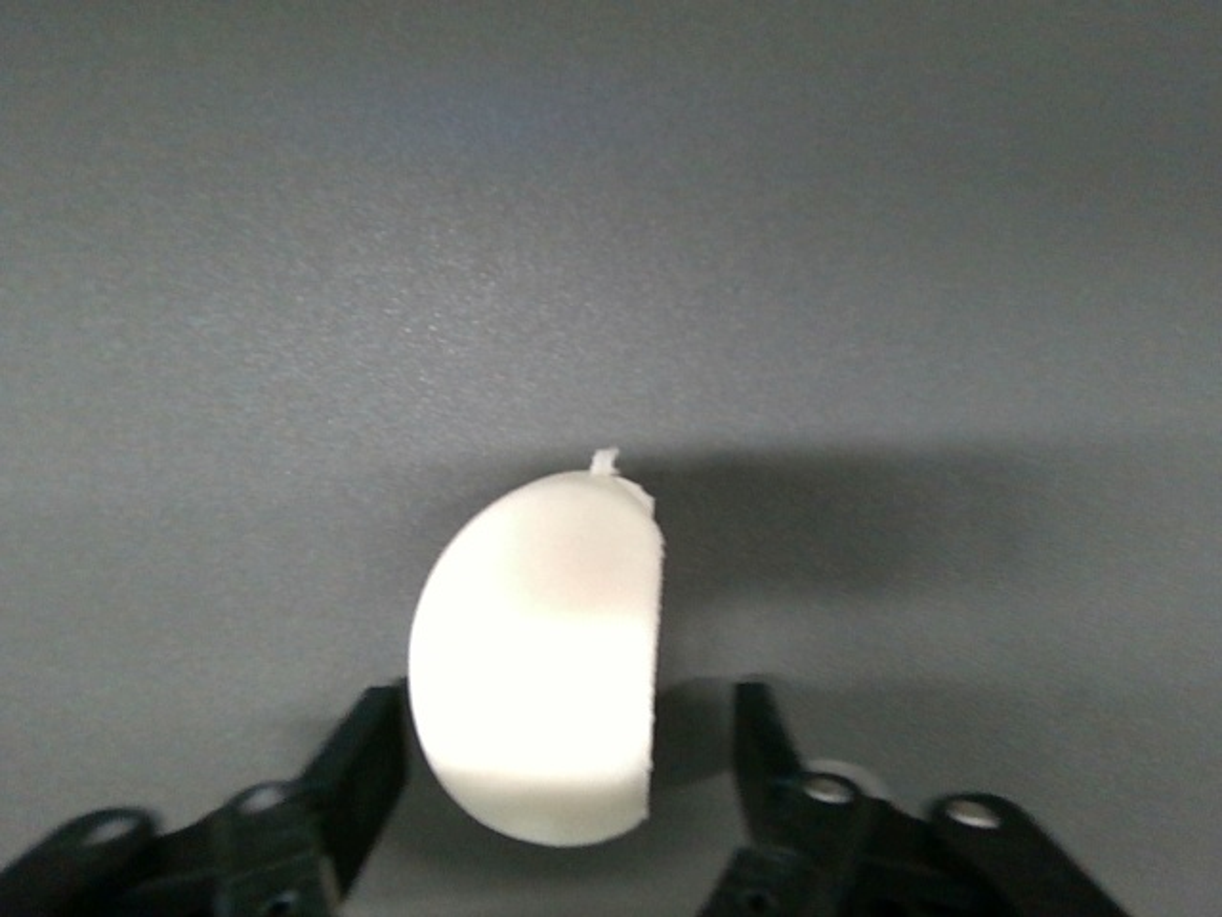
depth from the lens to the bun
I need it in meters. 0.107 metres
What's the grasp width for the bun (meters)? 0.039 metres
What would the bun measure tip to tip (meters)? 0.058 metres
